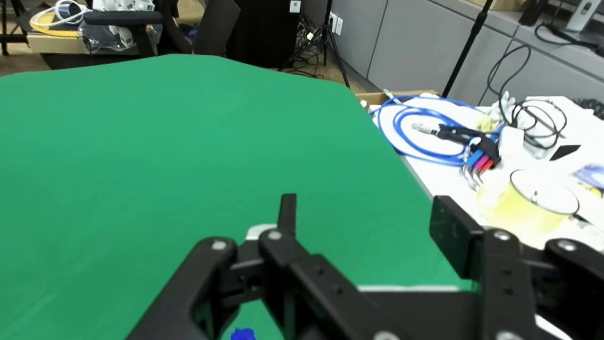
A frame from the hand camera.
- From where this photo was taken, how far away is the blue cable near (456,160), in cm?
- About 66.6 cm
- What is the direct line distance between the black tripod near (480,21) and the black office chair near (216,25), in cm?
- About 154.8 cm
